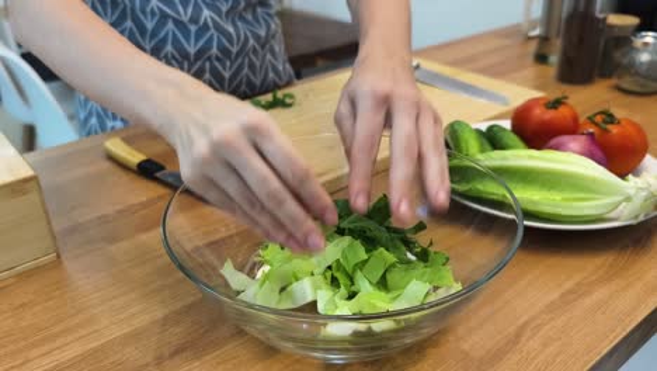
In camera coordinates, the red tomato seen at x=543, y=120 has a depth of 34.5 inches.
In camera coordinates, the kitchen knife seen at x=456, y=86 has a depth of 42.9 inches.
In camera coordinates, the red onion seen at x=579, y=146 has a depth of 32.3 inches.
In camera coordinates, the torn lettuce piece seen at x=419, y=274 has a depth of 26.7 inches.
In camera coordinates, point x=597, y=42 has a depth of 44.2 inches.
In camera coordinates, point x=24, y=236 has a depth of 29.7 inches.
